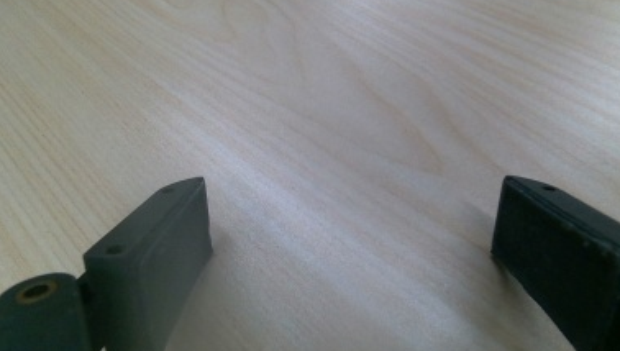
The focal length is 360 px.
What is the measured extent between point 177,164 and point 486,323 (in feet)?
0.334

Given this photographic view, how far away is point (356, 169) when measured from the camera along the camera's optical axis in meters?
0.114

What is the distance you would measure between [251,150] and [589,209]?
0.300ft

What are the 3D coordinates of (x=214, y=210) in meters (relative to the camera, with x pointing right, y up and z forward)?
(-0.029, -0.011, 0.110)

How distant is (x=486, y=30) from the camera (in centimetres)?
14.2

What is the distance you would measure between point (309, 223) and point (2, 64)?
0.138m

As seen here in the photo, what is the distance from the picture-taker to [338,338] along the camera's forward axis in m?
0.091

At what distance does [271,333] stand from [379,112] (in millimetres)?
79

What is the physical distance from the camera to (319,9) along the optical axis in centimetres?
15.1

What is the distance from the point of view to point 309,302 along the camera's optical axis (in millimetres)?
96

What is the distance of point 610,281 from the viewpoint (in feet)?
0.189

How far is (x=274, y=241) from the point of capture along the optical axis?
10.4 centimetres

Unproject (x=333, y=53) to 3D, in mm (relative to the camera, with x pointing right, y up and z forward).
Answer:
(9, 48, 138)

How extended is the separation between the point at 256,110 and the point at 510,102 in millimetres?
90

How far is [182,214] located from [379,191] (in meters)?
0.059

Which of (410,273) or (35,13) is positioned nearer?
(410,273)

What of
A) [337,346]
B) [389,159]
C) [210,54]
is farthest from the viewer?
[210,54]

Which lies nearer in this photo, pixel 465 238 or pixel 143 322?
pixel 143 322

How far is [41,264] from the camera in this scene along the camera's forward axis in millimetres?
103

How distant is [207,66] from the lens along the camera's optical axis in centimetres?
13.7

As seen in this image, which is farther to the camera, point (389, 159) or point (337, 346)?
point (389, 159)

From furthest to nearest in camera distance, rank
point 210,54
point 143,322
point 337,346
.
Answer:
point 210,54 > point 337,346 > point 143,322

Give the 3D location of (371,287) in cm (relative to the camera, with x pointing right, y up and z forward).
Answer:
(1.7, -3.1, 9.7)
